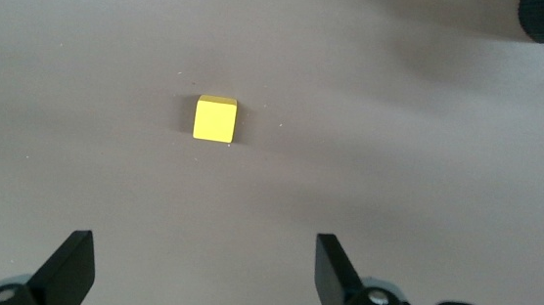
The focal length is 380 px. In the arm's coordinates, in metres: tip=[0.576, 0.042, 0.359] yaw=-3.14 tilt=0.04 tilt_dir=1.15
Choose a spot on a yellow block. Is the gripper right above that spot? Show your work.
Yellow block: at (214, 122)
Going straight down, the gripper lands at: (226, 112)
Error right in the image ≈ -0.015 m
Error up in the image ≈ -0.013 m
Image right, in the arm's axes = (cos(yaw), sin(yaw)) = (cos(-3.14), sin(-3.14)) = (-1.000, -0.002)
Image up, in the arm's axes = (-sin(yaw), cos(yaw)) = (0.002, -1.000)
Move = error right · image right + error up · image up = -0.015 · (-1.000, -0.002) + (-0.013) · (0.002, -1.000) = (0.015, 0.013) m
Goal = tip + move = (0.576, 0.042) + (0.015, 0.013) = (0.591, 0.055) m
Length of the move = √(0.015² + 0.013²) = 0.01985 m
Lined up (within 0.02 m)? 0.01985 < 0.02, so yes
